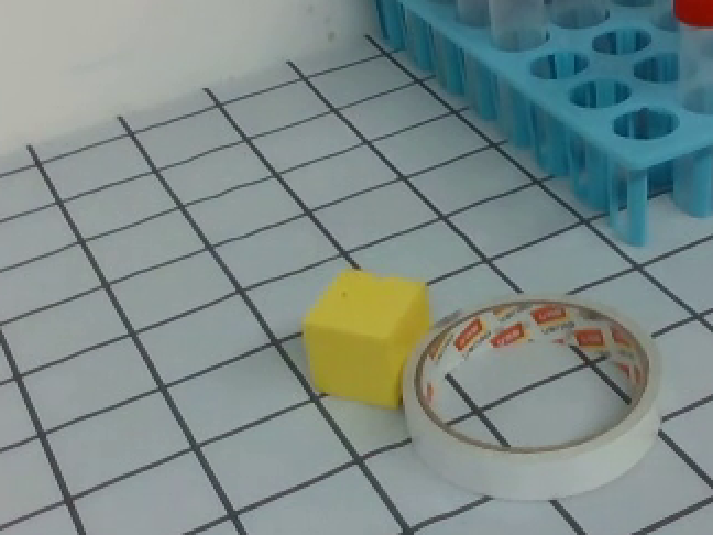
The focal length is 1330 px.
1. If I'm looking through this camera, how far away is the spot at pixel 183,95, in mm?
720
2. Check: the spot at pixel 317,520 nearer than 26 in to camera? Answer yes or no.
yes
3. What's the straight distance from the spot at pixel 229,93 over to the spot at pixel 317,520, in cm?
32.7
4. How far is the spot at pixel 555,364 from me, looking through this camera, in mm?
502
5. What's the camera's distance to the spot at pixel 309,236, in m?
0.595
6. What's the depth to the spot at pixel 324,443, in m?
0.481
